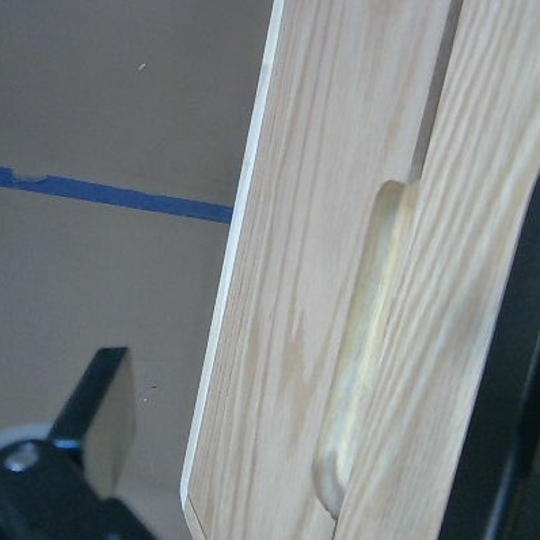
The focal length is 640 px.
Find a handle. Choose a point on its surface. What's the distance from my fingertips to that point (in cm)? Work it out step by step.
Where the fingertips would meet: at (321, 366), depth ≈ 15.9 cm
Handle: at (360, 357), depth ≈ 23.0 cm
Forward = object depth - fingertip depth = 23.0 - 15.9 = 7.1 cm
Right of the fingertips ≈ 1.9 cm
Down from the fingertips ≈ 1.4 cm
Distance = sqrt(forward^2 + right^2 + down^2) = sqrt(7.1^2 + 1.9^2 + 1.4^2) = 7.5 cm
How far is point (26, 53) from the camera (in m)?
0.307
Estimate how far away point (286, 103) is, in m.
0.315
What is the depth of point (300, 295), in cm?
27.3
